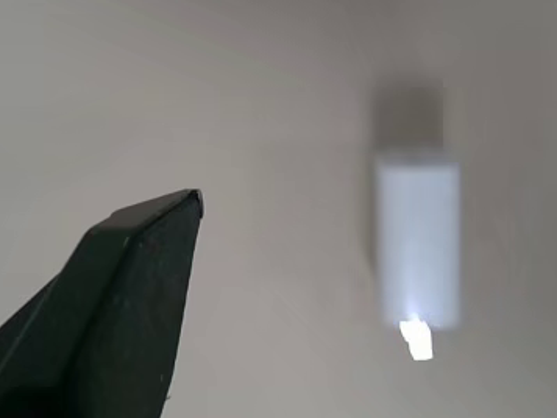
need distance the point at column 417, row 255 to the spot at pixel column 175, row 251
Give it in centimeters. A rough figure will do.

9

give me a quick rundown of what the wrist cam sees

A dark, angular gripper finger comes in from the lower left. On the right there's a blurry whitish rectangular object with a very bright spot at its lower end and a shadow above it, against a plain greyish-beige surface.

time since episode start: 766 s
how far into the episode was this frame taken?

It was taken 766 s after the episode started.

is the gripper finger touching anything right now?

No, there's a clear gap between its tip and the only other object in view.

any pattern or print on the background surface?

No, it looks plain, with no clear pattern or print.

